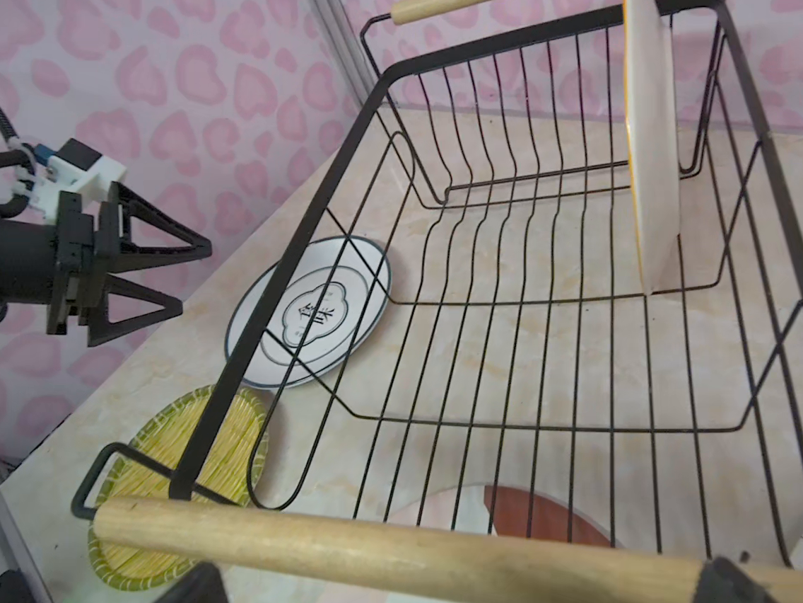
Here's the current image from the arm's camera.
Question: Someone sharing the camera's viewpoint is told to glance toward the wooden handle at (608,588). With 12 o'clock straight ahead, should they glance nearer 9 o'clock or 3 o'clock?
Answer: 3 o'clock

Question: Pushing the wooden handle from its right side in the image, would it travel toward the edge or the middle of the photo?
Answer: the middle

